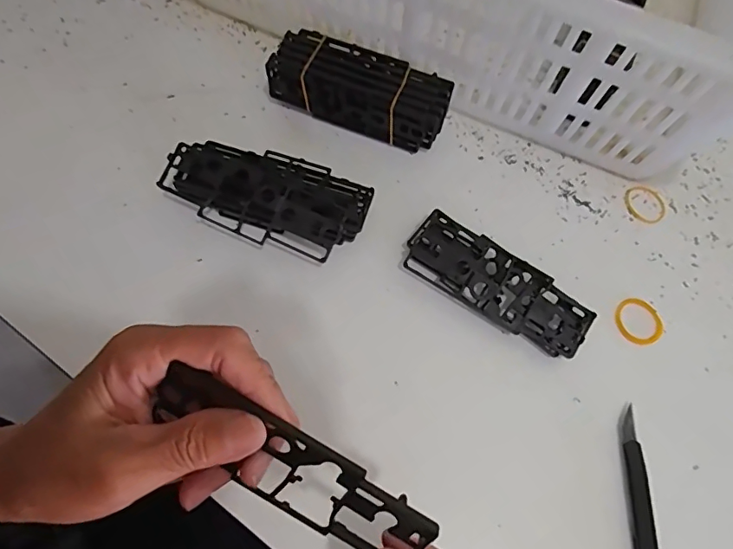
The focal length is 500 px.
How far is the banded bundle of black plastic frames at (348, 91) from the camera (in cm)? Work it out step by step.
Edges: (268, 58), (444, 119)
True size ~ 14.0 cm
Size in the image = sqrt((444 - 268)**2 + (119 - 58)**2) = 186 px
Distance = focal length * true size / size in the image = 500 * 14.0 / 186 = 37.6 cm
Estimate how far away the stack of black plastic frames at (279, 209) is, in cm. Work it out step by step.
Edges: (167, 159), (362, 228)
True size ~ 14.0 cm
Size in the image = sqrt((362 - 167)**2 + (228 - 159)**2) = 207 px
Distance = focal length * true size / size in the image = 500 * 14.0 / 207 = 33.8 cm
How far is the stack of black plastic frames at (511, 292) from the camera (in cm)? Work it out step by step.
Edges: (414, 232), (585, 339)
True size ~ 13.4 cm
Size in the image = sqrt((585 - 414)**2 + (339 - 232)**2) = 202 px
Distance = focal length * true size / size in the image = 500 * 13.4 / 202 = 33.2 cm
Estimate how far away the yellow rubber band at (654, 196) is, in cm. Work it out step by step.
Edges: (624, 204), (666, 204)
True size ~ 3.1 cm
Size in the image = 666 - 624 = 42 px
Distance = focal length * true size / size in the image = 500 * 3.1 / 42 = 36.9 cm
